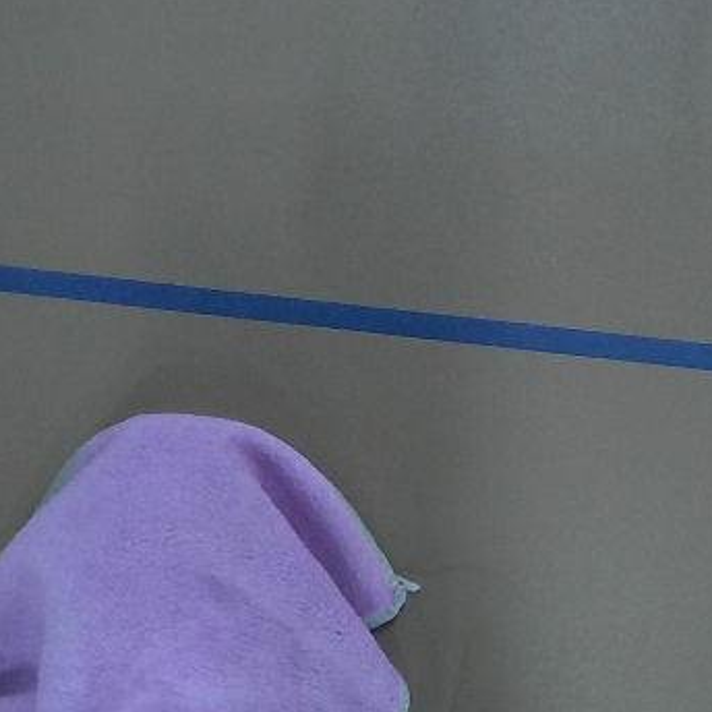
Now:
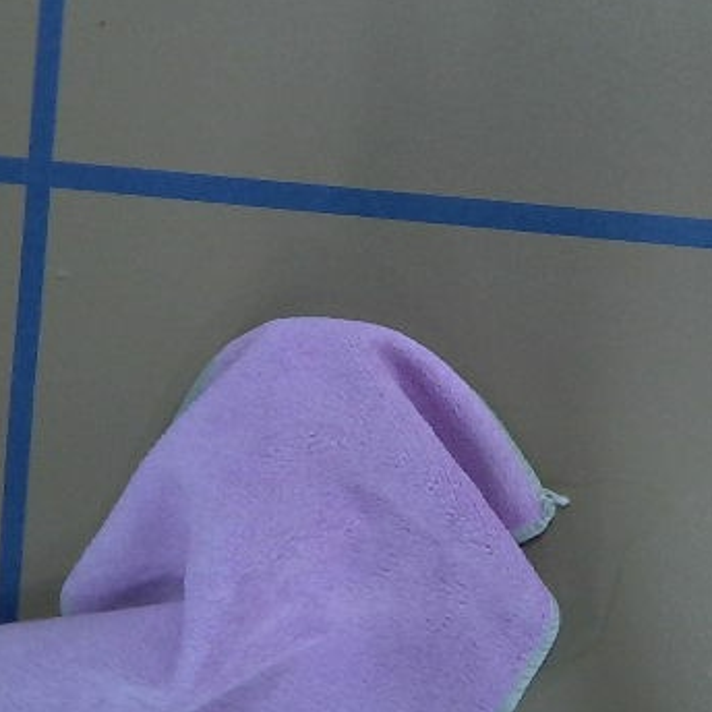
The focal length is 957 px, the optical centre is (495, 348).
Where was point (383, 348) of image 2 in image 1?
[242, 444]
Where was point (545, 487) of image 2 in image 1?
[397, 574]
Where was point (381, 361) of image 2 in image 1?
[240, 456]
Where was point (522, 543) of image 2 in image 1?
[374, 629]
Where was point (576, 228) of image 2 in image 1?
[428, 332]
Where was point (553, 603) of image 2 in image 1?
[403, 686]
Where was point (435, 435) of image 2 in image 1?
[290, 527]
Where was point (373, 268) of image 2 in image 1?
[237, 365]
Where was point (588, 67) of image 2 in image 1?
[441, 185]
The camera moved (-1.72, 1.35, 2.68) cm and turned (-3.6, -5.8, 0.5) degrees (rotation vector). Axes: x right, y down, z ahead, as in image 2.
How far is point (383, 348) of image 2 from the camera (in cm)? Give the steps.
Same point in image 1: (242, 444)
Lens distortion: small
Corrected for the turn = (242, 444) rotated by (3.6, 5.8, -0.5) degrees = (345, 384)
Parallax in x = 345 − 383 = -38 px
Pixels from centre = 345 − 495 = -150 px
Depth = (focal length × move right − pixels from centre × move ahead) ÷ parallax = (957 × (-1.72) − (-150) × 2.68) ÷ (-38) = (-1646.04 − (-402)) ÷ (-38) = -1244.04 ÷ (-38) = 32.7 cm
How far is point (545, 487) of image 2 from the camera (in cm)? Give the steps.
Same point in image 1: (397, 574)
Lens distortion: small
Corrected for the turn = (397, 574) rotated by (3.6, 5.8, -0.5) degrees = (497, 511)
Parallax in x = 497 − 545 = -48 px
Pixels from centre = 497 − 495 = 2 px
Depth = (focal length × move right − pixels from centre × move ahead) ÷ parallax = (957 × (-1.72) − 2 × 2.68) ÷ (-48) = (-1646.04 − 5.36) ÷ (-48) = -1651.4 ÷ (-48) = 34.4 cm
